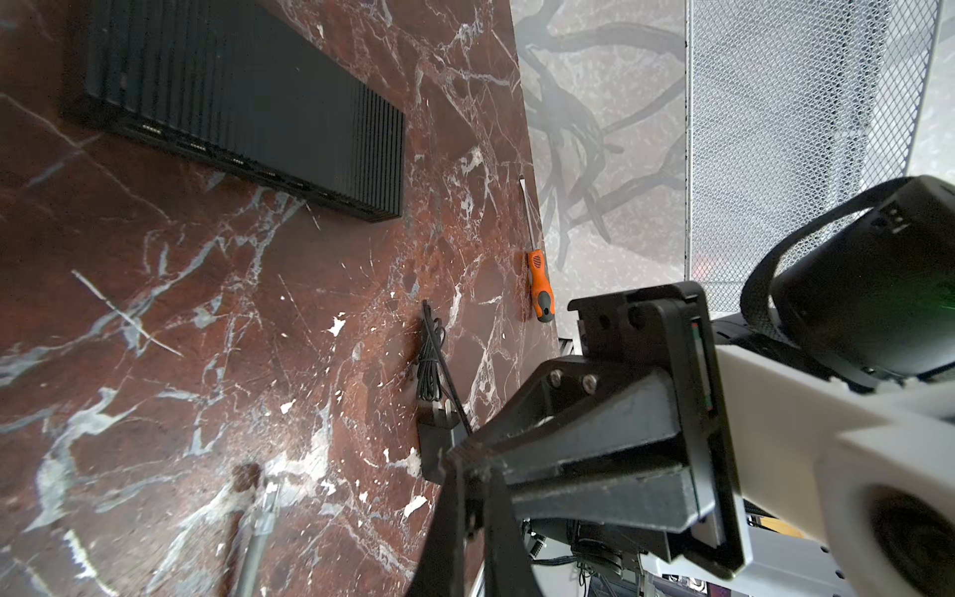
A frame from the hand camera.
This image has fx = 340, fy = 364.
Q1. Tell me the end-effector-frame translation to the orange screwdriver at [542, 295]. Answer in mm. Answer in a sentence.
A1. In the end effector's own frame, reaching the orange screwdriver at [542, 295] takes a move of 102 millimetres right, 126 millimetres down and 370 millimetres forward.

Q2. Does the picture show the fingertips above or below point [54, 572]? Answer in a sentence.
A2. In the picture, the fingertips are above point [54, 572].

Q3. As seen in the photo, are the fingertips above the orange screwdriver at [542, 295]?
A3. No.

